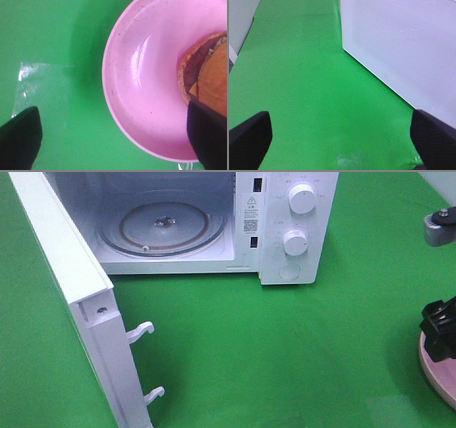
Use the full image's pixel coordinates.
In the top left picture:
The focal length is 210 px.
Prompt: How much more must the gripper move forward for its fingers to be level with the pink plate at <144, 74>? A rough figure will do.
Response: Looks like 5 in.

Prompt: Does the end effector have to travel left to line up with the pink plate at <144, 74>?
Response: no

